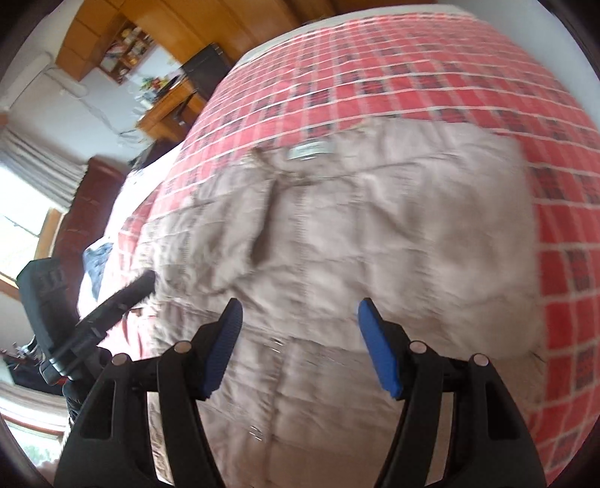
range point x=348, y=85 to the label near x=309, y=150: 17 centimeters
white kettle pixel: White kettle not found
